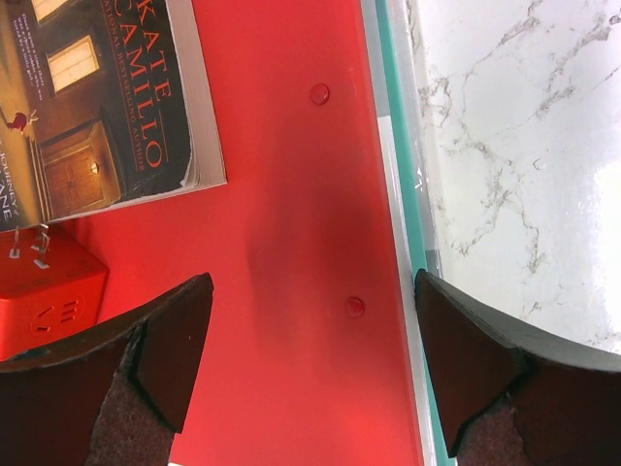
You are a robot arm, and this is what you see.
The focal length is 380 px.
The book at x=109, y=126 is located 13.2 centimetres from the end effector's fingertips.
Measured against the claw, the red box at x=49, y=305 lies left.
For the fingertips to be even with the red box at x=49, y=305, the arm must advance 2.6 centimetres.
